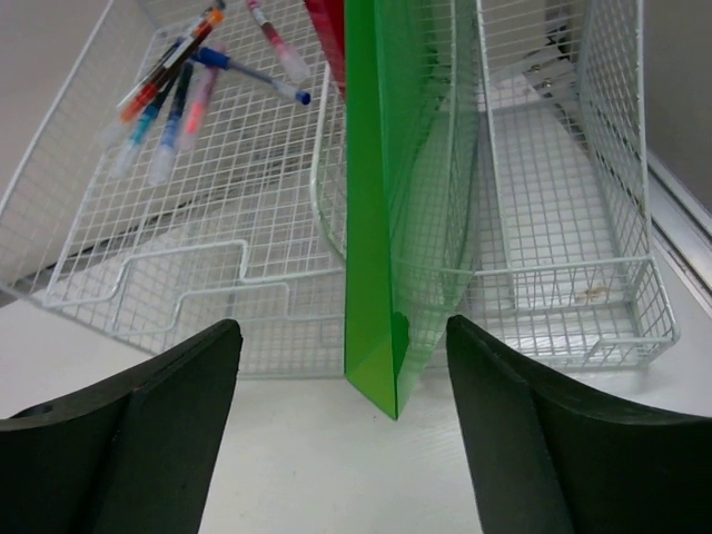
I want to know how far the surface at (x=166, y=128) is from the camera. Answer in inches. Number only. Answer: 12.4
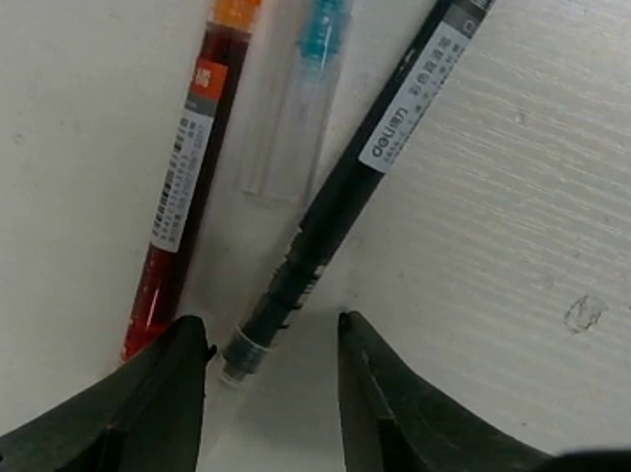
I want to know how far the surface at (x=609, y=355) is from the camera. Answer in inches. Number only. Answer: 5.6
